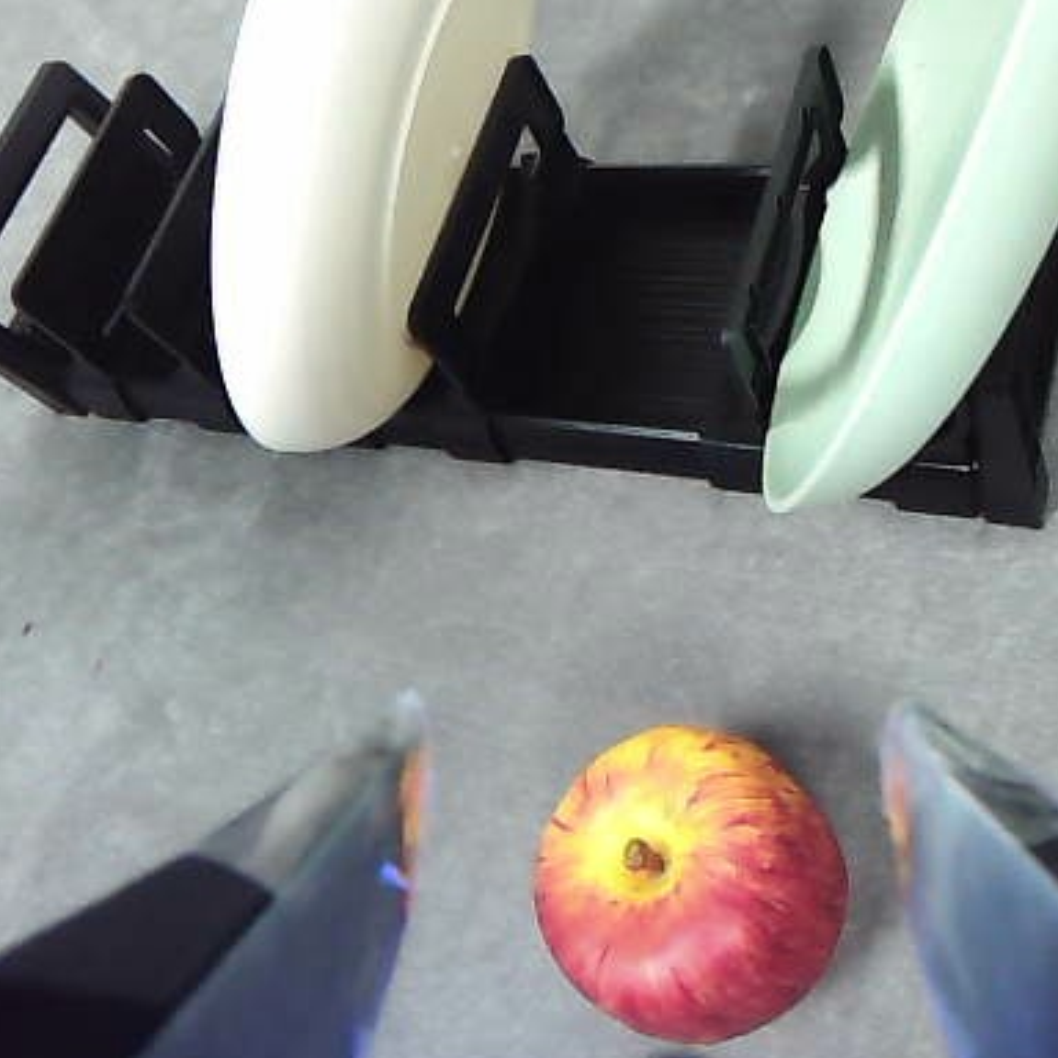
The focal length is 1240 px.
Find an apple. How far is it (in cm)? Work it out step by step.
Pixel: (692, 880)
Edges: (579, 776), (801, 998)
Span in pixels = √((801 - 579)² + (998 - 776)²) = 314 px
Actual span ≈ 7.1 cm
Depth = focal length · actual span / span in pixels = 1240 · 7.1 / 314 = 28.0 cm
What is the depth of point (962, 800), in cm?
10.7
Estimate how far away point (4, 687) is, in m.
0.46
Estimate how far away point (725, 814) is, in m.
0.28
